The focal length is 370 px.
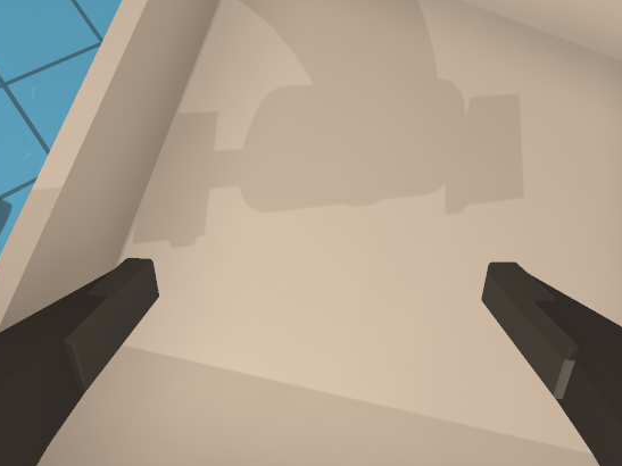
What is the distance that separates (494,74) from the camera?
17.9cm

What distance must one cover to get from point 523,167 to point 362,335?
110 millimetres

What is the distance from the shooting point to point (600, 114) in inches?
7.29

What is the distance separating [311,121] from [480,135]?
80 millimetres

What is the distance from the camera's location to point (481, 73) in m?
0.18

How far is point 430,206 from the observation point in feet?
0.51

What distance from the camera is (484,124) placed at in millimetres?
171

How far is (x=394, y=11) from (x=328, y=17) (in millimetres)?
34

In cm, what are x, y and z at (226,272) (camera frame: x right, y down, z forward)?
(-3.1, 1.5, 13.6)

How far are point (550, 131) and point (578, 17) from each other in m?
0.06

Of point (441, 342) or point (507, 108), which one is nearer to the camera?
point (441, 342)

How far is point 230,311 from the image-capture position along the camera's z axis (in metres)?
0.13

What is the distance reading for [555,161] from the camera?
0.569 ft

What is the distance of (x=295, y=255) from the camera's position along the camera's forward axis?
14.2 cm

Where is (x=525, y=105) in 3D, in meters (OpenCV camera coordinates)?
(0.105, -0.062, 0.178)
